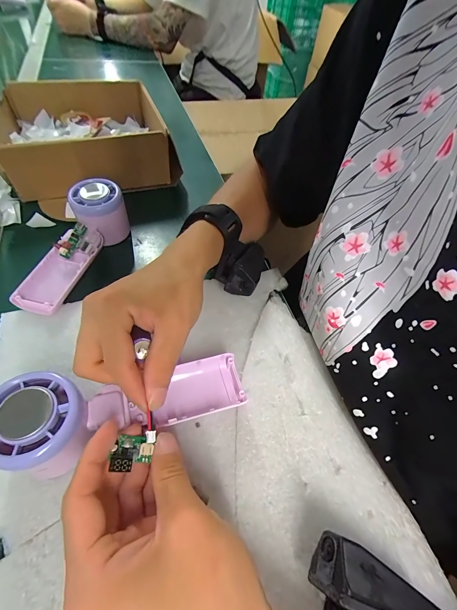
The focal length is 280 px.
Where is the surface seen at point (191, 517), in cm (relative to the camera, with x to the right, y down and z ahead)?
(-1.7, 9.9, 12.6)

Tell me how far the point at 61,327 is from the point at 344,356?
249 millimetres

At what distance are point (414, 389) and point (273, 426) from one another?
0.102 meters

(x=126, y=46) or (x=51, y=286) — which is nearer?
(x=51, y=286)

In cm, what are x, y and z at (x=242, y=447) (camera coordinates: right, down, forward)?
(1.0, 10.8, 20.8)

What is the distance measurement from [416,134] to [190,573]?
261 mm

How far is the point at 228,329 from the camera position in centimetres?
27.1

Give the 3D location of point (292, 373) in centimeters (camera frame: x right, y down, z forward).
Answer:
(5.6, 6.1, 24.5)

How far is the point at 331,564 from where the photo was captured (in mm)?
145

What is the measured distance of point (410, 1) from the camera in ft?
0.545

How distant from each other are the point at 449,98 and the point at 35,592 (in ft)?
1.180

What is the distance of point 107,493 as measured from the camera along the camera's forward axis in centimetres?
15.7

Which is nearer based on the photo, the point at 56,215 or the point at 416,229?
the point at 416,229

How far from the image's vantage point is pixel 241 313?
287 millimetres

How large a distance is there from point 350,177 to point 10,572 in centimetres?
32.6

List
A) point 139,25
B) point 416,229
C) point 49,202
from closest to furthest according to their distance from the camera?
point 416,229 < point 49,202 < point 139,25

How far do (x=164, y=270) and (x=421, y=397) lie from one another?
0.195 m

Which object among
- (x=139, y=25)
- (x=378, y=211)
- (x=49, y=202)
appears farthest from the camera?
(x=139, y=25)

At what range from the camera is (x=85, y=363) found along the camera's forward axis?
0.183 metres

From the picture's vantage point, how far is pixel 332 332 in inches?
8.74

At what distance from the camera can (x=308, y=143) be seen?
24.4 centimetres

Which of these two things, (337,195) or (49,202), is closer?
(337,195)

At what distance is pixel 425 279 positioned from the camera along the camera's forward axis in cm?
17.6
